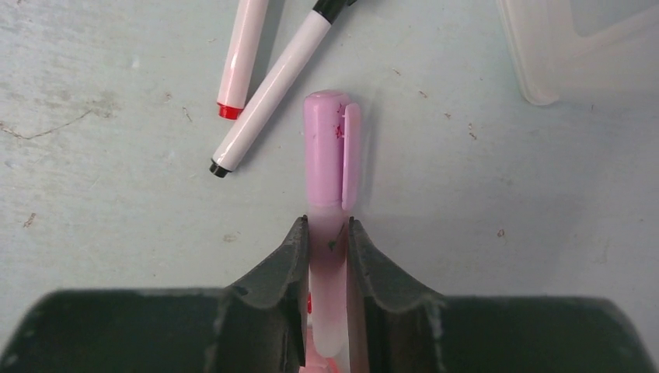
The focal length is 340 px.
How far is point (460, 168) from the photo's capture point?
15.5 cm

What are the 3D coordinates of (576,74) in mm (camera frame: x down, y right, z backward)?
(-50, 109, -148)

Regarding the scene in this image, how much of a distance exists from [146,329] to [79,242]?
13.8 cm

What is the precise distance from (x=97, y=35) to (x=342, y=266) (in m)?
0.12

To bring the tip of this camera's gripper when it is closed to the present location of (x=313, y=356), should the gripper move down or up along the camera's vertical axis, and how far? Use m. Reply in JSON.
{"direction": "down", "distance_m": 0.069}

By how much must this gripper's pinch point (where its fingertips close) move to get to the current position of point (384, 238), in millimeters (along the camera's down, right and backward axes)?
(8, 27, -11)

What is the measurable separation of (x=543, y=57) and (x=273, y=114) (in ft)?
0.39

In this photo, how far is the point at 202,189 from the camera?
0.456ft

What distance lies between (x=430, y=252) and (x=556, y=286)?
0.09m

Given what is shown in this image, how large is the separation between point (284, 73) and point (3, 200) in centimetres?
11.9

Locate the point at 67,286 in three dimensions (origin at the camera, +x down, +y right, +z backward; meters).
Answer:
(0.043, -0.115, -0.144)

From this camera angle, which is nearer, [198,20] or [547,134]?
[198,20]

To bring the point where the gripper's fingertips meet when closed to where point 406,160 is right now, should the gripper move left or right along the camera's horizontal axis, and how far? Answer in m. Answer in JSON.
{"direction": "right", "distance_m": 0.034}

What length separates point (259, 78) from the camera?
0.419 ft

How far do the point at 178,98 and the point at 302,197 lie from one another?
63 mm

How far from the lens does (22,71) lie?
115 millimetres

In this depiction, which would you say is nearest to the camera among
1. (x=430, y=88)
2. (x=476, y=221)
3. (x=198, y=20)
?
(x=198, y=20)

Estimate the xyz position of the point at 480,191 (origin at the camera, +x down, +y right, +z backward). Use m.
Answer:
(0.002, 0.072, -0.161)

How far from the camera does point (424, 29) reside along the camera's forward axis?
0.13 m

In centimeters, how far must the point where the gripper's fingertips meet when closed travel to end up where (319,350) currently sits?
6.1

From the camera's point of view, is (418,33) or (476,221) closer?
(418,33)

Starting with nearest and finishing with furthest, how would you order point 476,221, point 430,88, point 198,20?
point 198,20 < point 430,88 < point 476,221

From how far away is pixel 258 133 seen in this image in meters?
0.13

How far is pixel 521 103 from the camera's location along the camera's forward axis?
0.490 ft

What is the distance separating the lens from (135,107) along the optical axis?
0.12m

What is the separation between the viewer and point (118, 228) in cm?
13.9

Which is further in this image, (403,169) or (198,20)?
(403,169)
